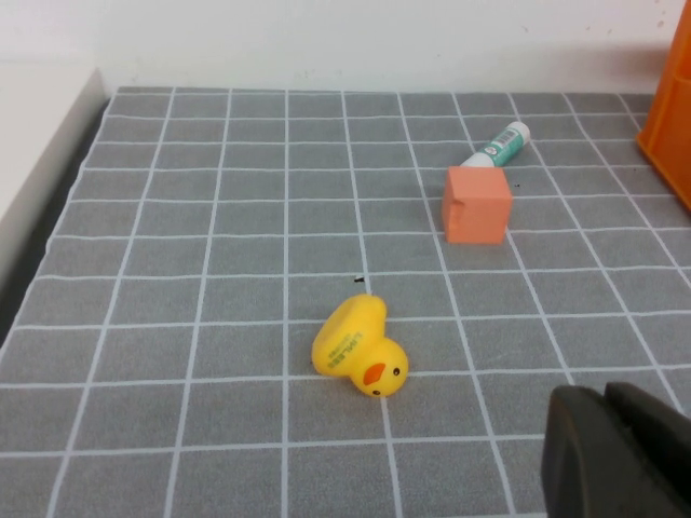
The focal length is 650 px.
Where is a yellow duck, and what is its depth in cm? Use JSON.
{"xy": [351, 348], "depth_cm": 30.9}
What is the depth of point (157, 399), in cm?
32.6
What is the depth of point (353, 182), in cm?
48.1
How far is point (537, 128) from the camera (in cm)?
55.1
